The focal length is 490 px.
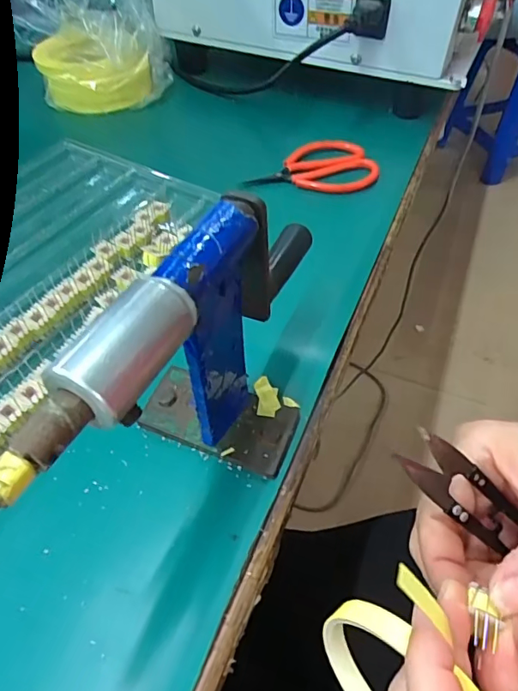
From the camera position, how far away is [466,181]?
160.3 cm

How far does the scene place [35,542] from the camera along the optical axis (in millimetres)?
223

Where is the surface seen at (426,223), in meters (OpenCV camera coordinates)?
(0.462, -0.337, 1.351)

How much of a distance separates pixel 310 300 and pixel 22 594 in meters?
0.268

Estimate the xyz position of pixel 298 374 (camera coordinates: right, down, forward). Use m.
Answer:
(0.027, 0.020, 0.336)

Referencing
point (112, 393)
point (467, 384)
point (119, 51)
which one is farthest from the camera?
point (467, 384)

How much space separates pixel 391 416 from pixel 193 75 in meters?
0.817

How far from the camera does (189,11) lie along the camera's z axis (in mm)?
485

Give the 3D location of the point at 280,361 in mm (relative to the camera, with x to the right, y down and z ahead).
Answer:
(15, 11, 340)

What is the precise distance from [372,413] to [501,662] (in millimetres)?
947

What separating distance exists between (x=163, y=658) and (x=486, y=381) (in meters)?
1.119

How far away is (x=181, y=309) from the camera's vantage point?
0.153 meters

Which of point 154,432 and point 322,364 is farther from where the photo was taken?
point 322,364

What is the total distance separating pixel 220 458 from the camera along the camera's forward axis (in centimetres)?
24.9

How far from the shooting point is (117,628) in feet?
0.665

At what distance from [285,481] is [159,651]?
91 mm

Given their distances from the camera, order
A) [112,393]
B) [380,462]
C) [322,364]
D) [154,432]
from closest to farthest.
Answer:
[112,393] → [154,432] → [322,364] → [380,462]

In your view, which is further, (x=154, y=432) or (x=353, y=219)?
(x=353, y=219)

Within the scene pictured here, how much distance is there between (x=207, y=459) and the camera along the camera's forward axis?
0.252 meters

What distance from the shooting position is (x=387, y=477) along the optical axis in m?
1.000

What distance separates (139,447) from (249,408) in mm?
61

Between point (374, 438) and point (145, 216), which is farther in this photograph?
point (374, 438)

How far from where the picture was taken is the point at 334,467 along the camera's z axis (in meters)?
1.010
